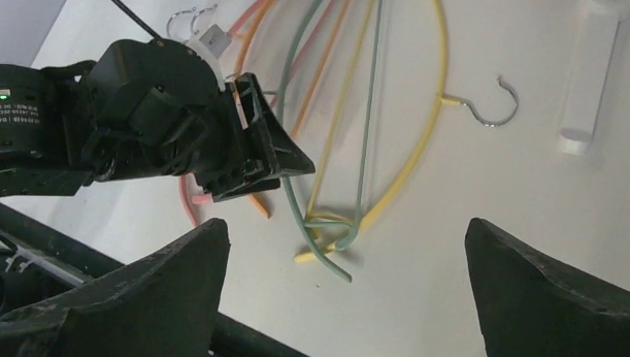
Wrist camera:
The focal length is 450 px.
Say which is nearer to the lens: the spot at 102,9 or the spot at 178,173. the spot at 178,173
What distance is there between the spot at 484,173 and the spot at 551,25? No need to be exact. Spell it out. eighteen centimetres
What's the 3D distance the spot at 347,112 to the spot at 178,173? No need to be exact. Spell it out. twenty-two centimetres
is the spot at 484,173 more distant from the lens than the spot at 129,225 no
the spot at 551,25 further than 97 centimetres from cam no
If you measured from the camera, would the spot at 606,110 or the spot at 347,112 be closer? the spot at 606,110
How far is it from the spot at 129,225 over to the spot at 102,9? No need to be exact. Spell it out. thirty-six centimetres
